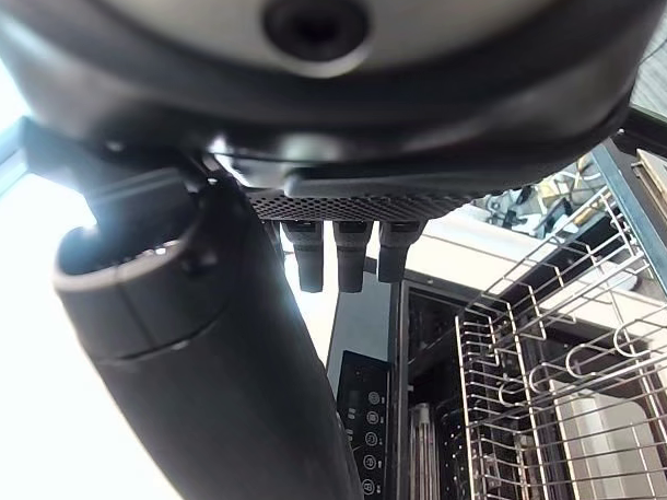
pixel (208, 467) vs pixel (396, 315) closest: Pixel (208, 467).
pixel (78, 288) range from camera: 2 inches.
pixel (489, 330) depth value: 22 inches.
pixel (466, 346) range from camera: 21 inches.
